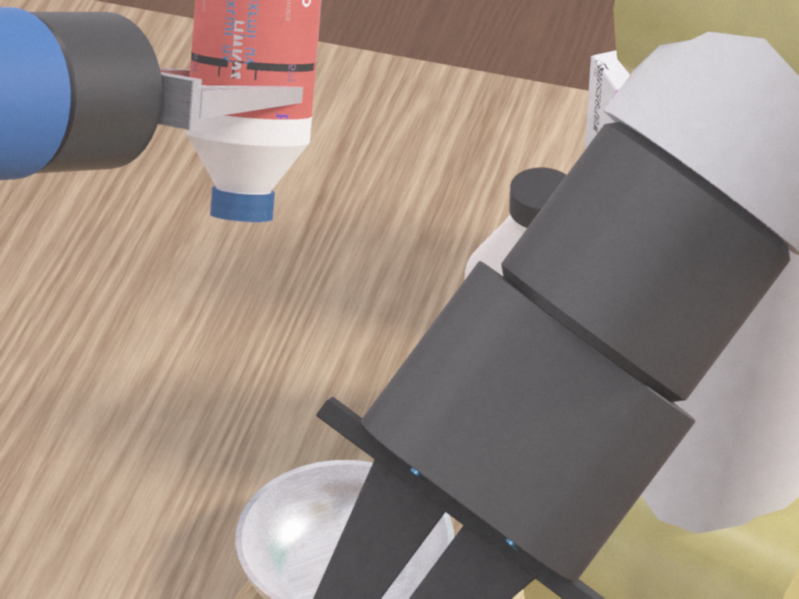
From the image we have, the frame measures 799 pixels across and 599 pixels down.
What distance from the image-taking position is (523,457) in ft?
2.805

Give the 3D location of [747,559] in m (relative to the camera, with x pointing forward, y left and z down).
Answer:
(1.114, -0.130, 0.097)

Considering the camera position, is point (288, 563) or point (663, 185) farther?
point (288, 563)

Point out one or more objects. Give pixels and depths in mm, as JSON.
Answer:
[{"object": "bottle", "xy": [253, 59], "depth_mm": 1380}]

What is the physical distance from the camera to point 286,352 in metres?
1.541

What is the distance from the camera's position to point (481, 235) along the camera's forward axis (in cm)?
161.3

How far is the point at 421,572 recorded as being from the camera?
4.634 feet

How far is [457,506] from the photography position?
0.871 m

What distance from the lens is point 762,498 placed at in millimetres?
1118

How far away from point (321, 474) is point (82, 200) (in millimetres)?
273

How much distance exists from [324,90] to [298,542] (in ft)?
1.184

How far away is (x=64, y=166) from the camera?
130.0 centimetres

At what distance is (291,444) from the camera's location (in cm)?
149.1

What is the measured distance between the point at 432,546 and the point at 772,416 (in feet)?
1.139

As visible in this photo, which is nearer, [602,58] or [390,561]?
[390,561]

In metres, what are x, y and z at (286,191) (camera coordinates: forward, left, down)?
(1.638, 0.062, -0.059)

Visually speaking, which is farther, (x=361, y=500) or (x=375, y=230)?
(x=375, y=230)

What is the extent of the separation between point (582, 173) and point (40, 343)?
0.724 meters
